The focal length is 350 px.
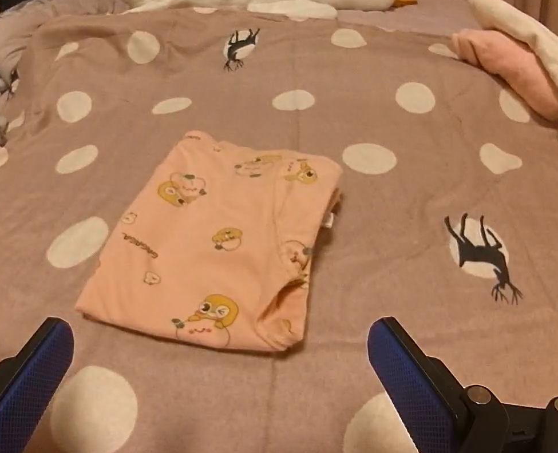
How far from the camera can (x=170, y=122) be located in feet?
1.65

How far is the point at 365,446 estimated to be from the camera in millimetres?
177

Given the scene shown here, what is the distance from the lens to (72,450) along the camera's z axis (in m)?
0.17

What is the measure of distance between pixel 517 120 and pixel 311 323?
0.51m

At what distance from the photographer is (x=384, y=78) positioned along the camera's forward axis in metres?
0.53

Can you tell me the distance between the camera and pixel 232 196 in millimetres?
313

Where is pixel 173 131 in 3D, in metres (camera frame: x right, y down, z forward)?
(-0.150, -0.137, 0.478)

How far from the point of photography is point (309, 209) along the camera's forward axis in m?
0.28

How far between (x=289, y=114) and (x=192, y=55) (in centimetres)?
26.1

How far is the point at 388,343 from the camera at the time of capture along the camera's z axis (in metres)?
0.10

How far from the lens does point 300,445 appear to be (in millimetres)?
181

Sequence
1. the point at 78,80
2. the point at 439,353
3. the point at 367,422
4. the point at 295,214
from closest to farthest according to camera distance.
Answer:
the point at 367,422, the point at 439,353, the point at 295,214, the point at 78,80

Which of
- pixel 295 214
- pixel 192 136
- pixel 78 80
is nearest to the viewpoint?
pixel 295 214

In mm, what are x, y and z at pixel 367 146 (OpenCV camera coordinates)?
(114, -100, 431)

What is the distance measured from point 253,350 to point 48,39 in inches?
30.56

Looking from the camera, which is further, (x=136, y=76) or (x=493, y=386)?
(x=136, y=76)

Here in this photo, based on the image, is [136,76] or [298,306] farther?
[136,76]

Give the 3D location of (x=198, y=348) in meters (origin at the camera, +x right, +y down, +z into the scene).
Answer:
(-0.055, 0.086, 0.232)

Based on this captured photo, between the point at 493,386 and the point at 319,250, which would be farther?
the point at 319,250

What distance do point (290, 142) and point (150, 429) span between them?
14.32 inches

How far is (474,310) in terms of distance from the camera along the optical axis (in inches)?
9.67

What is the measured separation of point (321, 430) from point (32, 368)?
17.2 centimetres

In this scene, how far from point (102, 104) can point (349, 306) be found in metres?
0.55
